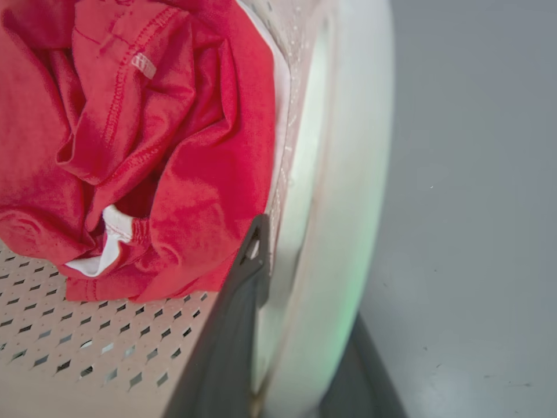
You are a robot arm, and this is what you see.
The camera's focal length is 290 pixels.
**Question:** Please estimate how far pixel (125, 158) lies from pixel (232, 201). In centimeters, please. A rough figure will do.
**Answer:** 7 centimeters

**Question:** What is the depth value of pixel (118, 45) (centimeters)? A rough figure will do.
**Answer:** 16 centimeters

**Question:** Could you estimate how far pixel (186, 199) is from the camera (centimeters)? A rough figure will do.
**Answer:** 17 centimeters

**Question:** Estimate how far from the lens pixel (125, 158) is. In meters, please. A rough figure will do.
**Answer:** 0.18 meters

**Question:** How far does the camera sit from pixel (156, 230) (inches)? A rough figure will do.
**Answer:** 7 inches

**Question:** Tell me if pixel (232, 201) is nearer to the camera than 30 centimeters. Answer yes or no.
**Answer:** yes

